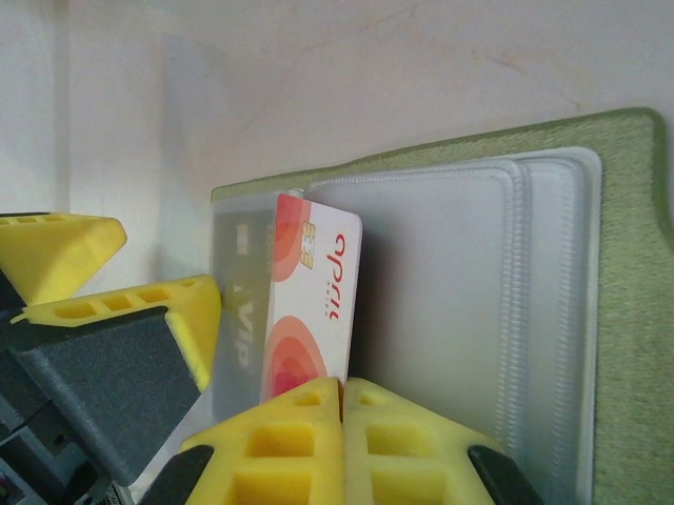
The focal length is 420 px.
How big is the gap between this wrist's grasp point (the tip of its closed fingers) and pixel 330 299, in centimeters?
2.3

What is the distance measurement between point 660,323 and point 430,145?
0.180 feet

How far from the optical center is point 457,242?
0.289 feet

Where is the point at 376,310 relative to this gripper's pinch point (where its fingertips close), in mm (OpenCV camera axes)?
(9, -19, 11)

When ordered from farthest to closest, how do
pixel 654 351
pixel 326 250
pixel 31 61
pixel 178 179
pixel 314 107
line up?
1. pixel 31 61
2. pixel 178 179
3. pixel 314 107
4. pixel 326 250
5. pixel 654 351

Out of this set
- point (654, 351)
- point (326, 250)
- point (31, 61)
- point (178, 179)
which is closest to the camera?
point (654, 351)

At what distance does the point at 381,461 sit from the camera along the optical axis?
0.060 metres

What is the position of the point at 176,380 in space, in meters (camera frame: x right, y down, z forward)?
(-0.051, 0.041, 0.132)

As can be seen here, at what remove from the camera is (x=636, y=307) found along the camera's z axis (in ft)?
0.209

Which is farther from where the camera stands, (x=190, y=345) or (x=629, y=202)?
(x=190, y=345)

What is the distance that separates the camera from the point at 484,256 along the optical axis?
84mm

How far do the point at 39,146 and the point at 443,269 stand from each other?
2.018 feet

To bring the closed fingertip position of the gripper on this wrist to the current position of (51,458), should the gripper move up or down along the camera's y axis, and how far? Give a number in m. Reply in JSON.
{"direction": "down", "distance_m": 0.023}

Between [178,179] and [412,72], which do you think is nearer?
[412,72]

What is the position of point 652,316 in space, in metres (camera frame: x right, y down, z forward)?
(0.048, 0.010, 0.062)

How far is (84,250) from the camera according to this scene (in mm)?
214

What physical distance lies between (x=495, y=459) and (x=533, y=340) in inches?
0.98

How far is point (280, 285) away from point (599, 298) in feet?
0.251

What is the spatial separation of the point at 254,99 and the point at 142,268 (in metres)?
0.168

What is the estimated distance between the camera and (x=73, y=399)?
0.109 metres

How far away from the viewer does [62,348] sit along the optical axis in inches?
4.10

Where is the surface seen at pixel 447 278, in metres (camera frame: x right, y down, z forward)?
(0.024, 0.006, 0.090)

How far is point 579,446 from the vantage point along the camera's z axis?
0.227ft

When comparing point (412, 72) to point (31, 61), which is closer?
point (412, 72)

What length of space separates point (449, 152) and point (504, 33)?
0.025 meters

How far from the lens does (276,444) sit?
73 mm

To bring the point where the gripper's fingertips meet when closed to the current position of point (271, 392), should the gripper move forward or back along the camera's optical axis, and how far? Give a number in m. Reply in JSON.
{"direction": "forward", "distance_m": 0.027}
